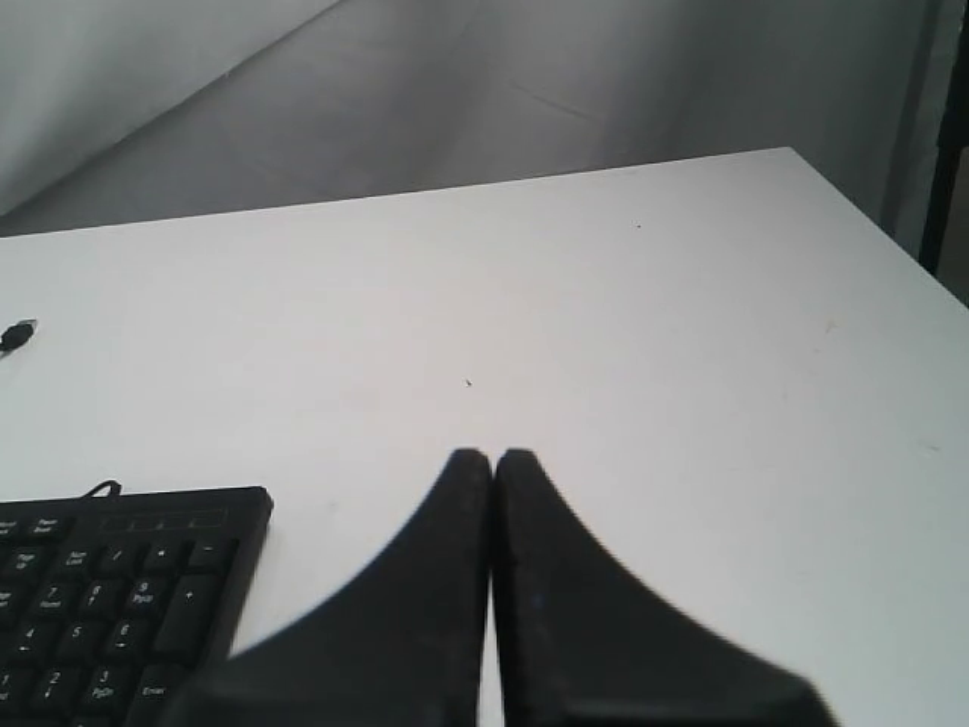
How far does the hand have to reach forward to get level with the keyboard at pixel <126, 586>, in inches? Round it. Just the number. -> 5
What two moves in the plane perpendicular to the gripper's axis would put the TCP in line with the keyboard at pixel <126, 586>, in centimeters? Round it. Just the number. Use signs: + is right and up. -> -14, -12
